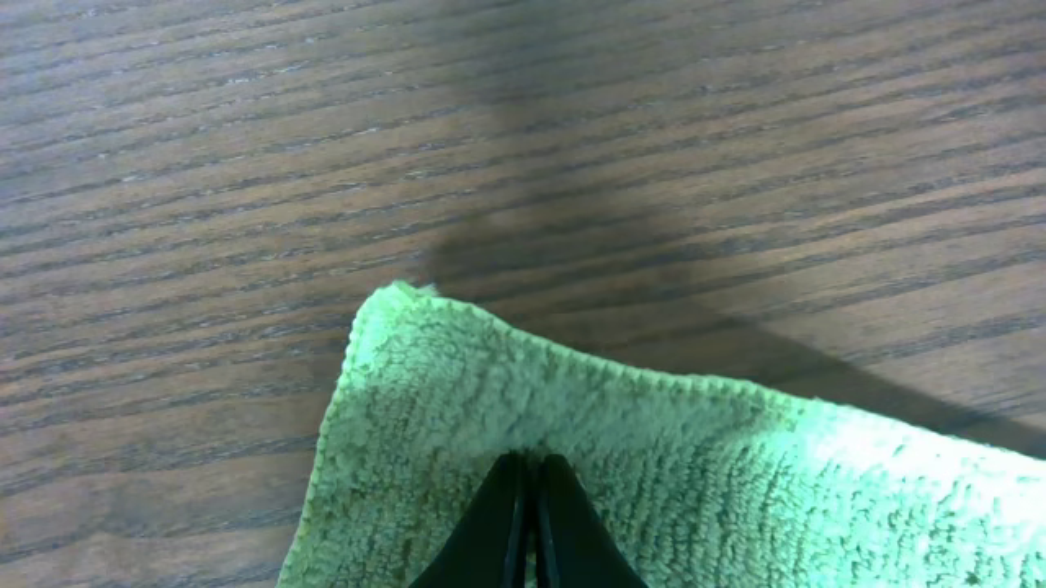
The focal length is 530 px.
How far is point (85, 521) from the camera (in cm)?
9.9
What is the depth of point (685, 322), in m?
0.105
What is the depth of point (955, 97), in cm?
11.4
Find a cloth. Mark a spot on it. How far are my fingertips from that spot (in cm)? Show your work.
Where the fingertips would meet: at (520, 482), depth ≈ 9.5 cm
Cloth: at (764, 489), depth ≈ 9.4 cm
Forward = object depth − fingertip depth = 9.4 − 9.5 = -0.1 cm
Right of the fingertips ≈ 4.3 cm
Down from the fingertips ≈ 0.1 cm
Straight-line distance = √(forward² + right² + down²) = √((-0.1)² + 4.3² + 0.1²) = 4.3 cm
